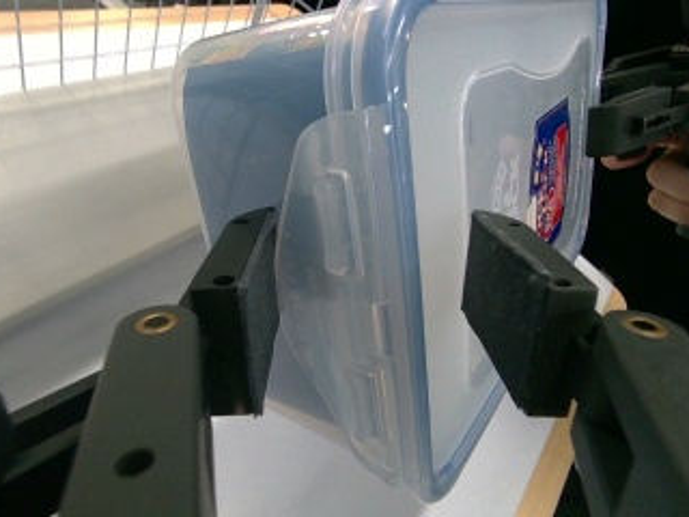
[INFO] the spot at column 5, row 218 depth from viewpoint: 254mm.
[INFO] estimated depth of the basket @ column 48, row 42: 362mm.
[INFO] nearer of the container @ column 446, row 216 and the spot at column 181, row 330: The spot at column 181, row 330.
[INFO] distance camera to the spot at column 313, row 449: 261mm.
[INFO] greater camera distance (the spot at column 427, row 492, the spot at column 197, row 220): The spot at column 197, row 220.
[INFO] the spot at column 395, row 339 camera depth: 113mm.
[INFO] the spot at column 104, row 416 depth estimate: 56mm.
